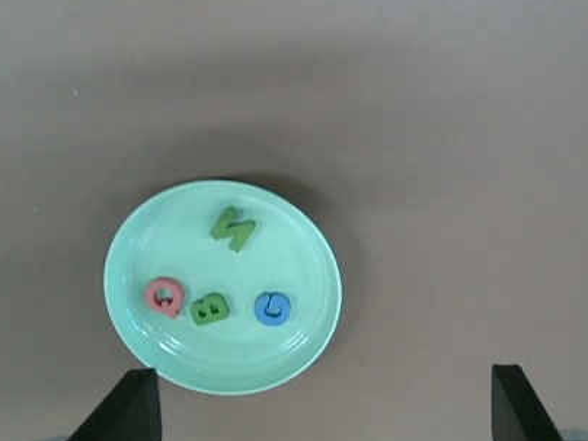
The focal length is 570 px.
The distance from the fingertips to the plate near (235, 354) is 37.4 cm.
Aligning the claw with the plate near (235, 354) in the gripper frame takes 10.1 cm to the left and 14.5 cm down.
